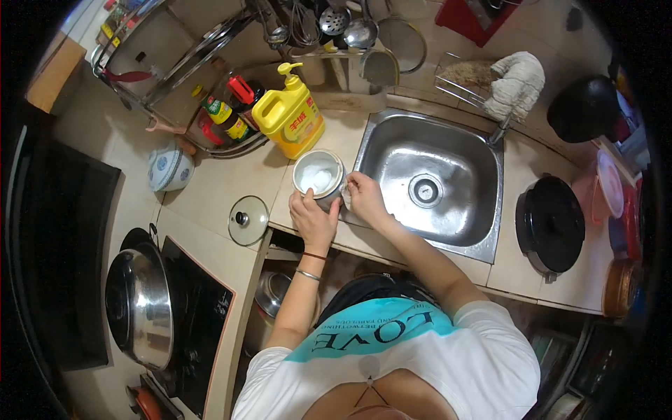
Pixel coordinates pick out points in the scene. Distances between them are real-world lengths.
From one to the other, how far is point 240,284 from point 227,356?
0.861ft

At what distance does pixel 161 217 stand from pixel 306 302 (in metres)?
0.778

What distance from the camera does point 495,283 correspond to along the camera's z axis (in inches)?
15.14

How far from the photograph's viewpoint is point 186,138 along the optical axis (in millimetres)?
552

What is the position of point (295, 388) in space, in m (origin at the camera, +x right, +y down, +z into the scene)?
(-0.039, 0.201, 0.192)

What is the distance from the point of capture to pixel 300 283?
0.428 m

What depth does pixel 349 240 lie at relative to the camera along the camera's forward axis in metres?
0.508

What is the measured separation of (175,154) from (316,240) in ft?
1.922

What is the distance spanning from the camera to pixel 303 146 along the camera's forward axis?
21.40 inches

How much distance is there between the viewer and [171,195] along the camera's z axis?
2.421 feet

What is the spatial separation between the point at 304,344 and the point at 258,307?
94.2 cm

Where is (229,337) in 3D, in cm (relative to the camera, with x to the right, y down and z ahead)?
(-30.4, 36.8, 53.7)

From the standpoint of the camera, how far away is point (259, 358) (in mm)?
283

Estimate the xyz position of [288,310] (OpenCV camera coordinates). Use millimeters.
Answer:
(-80, 187, 401)

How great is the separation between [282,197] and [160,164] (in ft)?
1.575

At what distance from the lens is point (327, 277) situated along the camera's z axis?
144.6 centimetres

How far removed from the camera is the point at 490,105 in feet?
0.687
